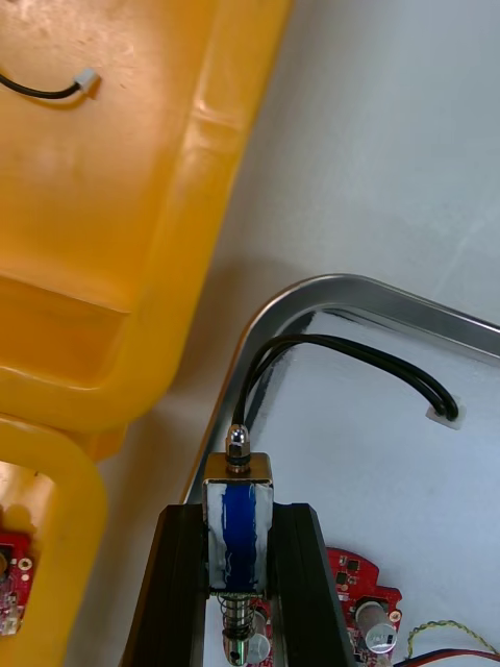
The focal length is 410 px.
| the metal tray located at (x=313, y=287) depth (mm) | 151 |
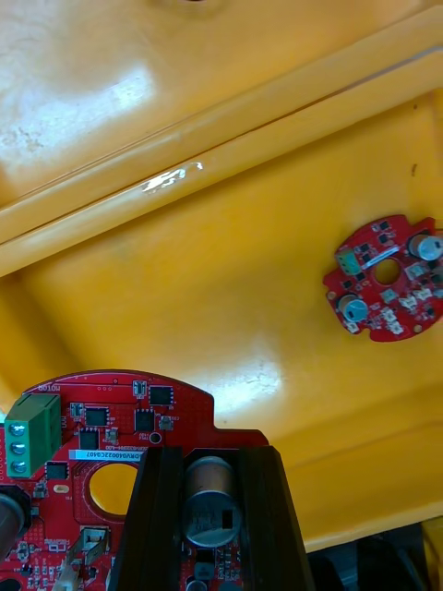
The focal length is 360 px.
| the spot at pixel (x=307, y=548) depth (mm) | 288 |
